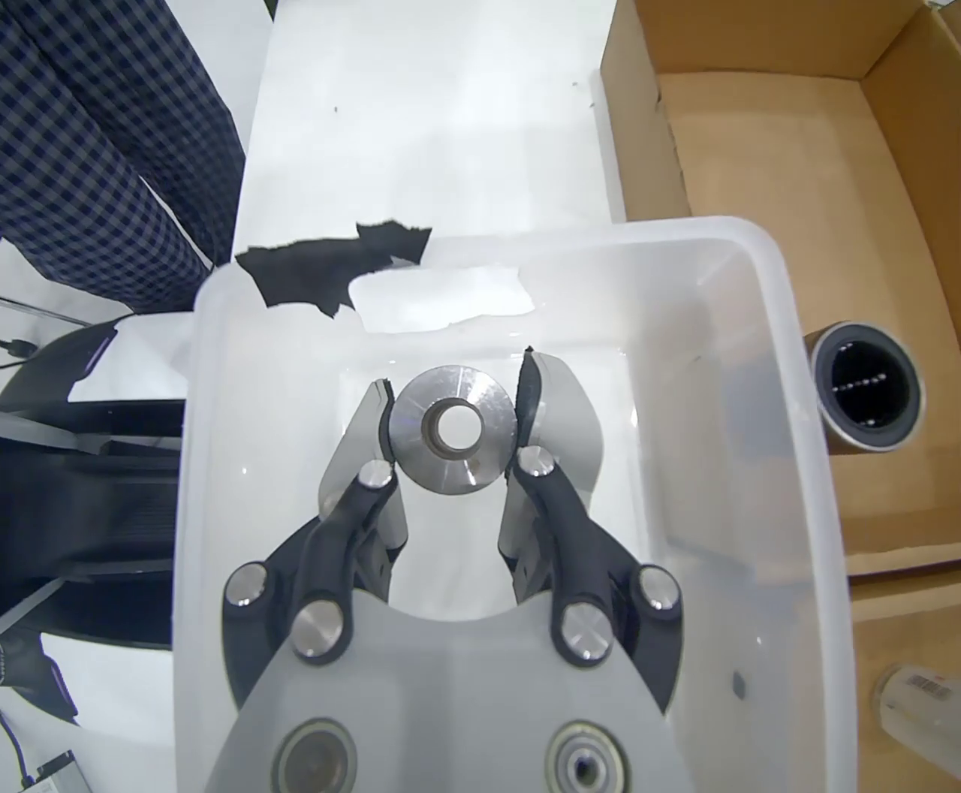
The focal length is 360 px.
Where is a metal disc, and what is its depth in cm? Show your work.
Position in the image: (480, 459)
Edges: (453, 365), (453, 496)
Apparent size = 496 − 365 = 131 px
Actual size ≈ 3.9 cm
Depth = focal length × actual size / apparent size = 360 × 3.9 / 131 = 10.7 cm
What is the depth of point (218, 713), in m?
0.108
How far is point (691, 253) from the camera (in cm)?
11.9
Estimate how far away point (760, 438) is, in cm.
11.0
